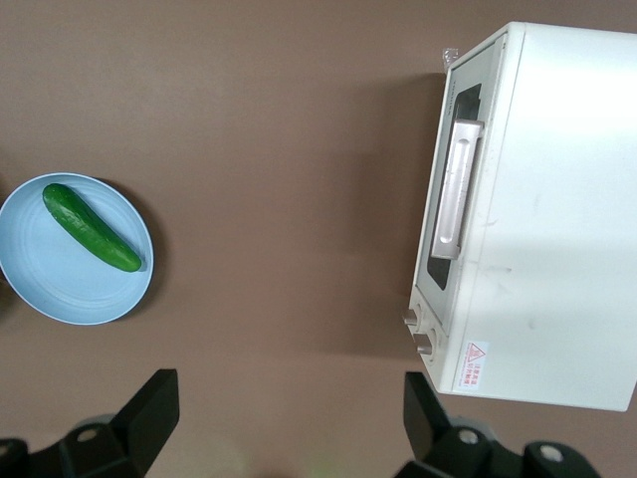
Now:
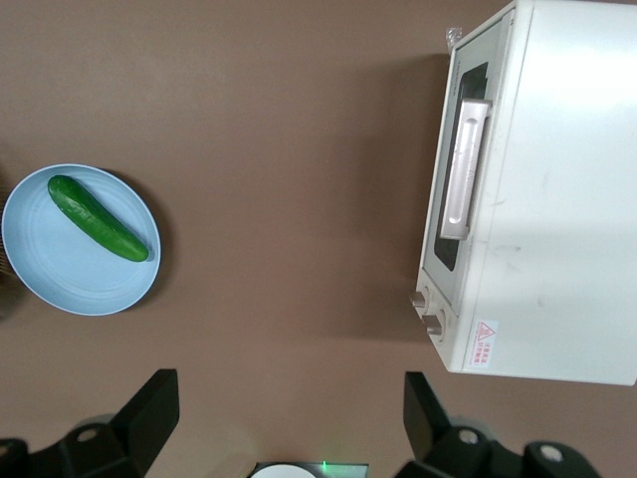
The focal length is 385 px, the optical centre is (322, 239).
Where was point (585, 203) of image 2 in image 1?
[577, 226]
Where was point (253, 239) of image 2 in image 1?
[246, 252]
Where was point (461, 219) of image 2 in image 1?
[452, 239]
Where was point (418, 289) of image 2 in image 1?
[411, 306]
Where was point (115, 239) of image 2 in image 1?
[108, 249]
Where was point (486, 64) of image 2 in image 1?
[479, 85]
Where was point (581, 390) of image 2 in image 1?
[576, 413]
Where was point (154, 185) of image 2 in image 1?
[149, 196]
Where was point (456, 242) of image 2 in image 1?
[447, 261]
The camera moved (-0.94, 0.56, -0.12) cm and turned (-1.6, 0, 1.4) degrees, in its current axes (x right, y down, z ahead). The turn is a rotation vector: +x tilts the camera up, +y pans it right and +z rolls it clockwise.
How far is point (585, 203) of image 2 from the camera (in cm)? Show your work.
Same point in image 1: (577, 226)
Lens distortion: small
With the camera's turn undone = (577, 226) rotated by (1.6, 0, -1.4) degrees = (577, 209)
Parallax in x = 577 − 585 = -8 px, too small to triangulate
Depth ≈ 35.2 cm
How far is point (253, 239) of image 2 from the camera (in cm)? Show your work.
Same point in image 1: (246, 252)
Lens distortion: small
With the camera's turn undone = (246, 252) rotated by (1.6, 0, -1.4) degrees = (246, 243)
Parallax in x = 246 − 253 = -7 px, too small to triangulate
Depth ≈ 57.7 cm
